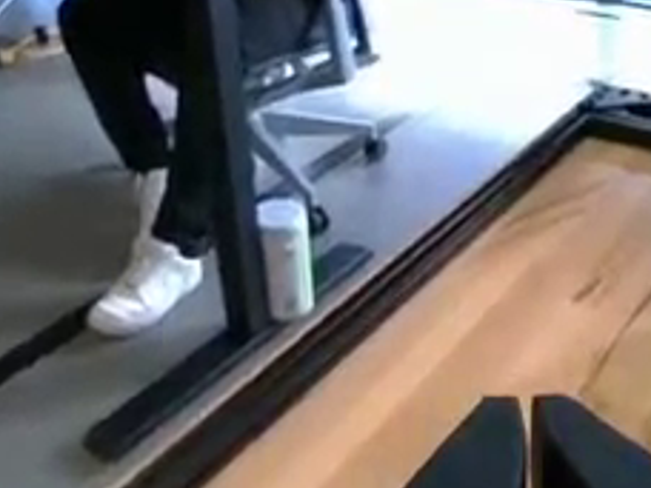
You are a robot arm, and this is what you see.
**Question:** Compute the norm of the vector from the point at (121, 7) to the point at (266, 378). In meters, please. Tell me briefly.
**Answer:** The Euclidean distance from the point at (121, 7) to the point at (266, 378) measures 1.507 m.

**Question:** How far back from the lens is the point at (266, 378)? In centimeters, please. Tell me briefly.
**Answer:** The camera is separated from the point at (266, 378) by 55.2 cm.

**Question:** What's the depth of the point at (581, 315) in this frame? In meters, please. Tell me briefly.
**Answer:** Along the camera's viewing axis, the point at (581, 315) is 0.592 m out.

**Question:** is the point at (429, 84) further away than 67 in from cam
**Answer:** Yes.

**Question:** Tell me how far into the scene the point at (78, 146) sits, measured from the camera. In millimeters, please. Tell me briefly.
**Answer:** The camera sees the point at (78, 146) at a depth of 2657 mm.

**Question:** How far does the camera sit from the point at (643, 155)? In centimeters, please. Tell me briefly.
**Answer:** Looking through the camera, the point at (643, 155) is about 78.3 cm away.

